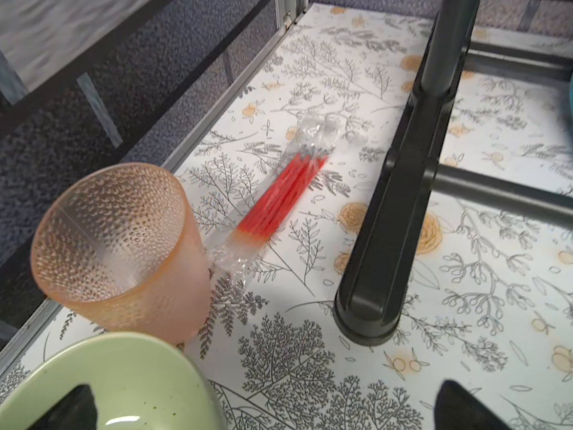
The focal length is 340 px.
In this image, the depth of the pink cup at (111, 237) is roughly 20.5 centimeters.
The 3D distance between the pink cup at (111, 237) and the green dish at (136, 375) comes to 7.6 centimeters.
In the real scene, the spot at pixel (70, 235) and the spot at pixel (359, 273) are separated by 16.5 centimeters, point to point.
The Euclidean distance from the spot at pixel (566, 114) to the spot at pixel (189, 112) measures 37.6 centimeters.
